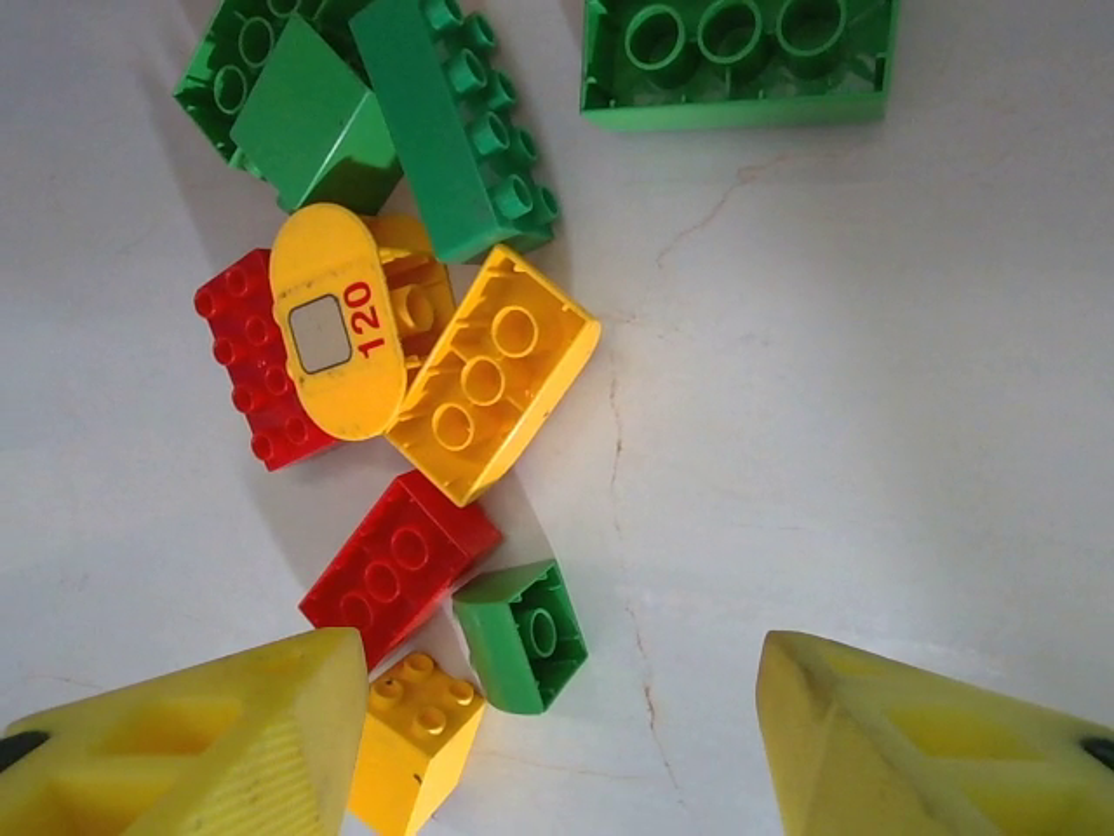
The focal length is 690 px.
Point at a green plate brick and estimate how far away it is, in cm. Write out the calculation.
Pixel: (740, 63)
Edge pixels: (582, 65), (892, 65)
Size in the image = 892 − 582 = 310 px
Physical size ≈ 6.3 cm
Depth = focal length × physical size / size in the image = 690 × 6.3 / 310 = 14.0 cm
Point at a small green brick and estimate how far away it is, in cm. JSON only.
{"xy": [524, 636], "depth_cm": 18.3}
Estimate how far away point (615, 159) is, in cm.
17.5
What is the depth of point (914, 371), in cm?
15.5
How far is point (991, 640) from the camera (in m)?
0.157
